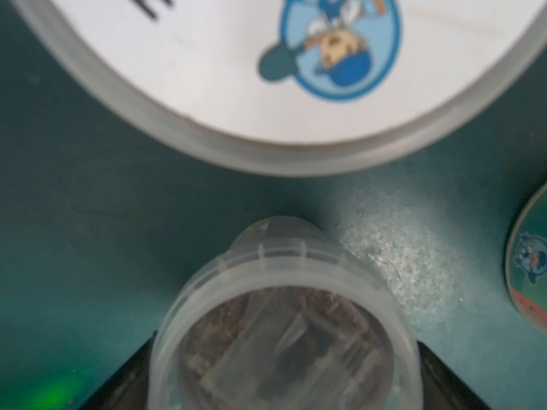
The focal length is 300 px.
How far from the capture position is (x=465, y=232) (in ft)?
0.441

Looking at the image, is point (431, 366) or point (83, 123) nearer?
point (431, 366)

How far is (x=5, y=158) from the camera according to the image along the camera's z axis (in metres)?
0.126

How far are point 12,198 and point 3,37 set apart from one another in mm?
60

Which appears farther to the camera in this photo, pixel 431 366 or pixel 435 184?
pixel 435 184

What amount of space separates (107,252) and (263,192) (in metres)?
0.074

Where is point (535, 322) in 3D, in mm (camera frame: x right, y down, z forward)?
(112, 47, 124)

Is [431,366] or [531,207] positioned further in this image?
[531,207]

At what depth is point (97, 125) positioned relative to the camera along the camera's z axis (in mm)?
123

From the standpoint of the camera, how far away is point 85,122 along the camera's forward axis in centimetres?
12.3

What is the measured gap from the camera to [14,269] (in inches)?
5.41

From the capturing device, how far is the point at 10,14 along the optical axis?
0.373ft

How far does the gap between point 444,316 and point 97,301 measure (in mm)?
164

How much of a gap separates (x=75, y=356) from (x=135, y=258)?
0.181ft

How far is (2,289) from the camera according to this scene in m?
0.140

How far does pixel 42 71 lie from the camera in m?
0.119

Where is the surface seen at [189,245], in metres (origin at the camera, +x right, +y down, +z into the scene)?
(-0.037, 0.017, 0.135)
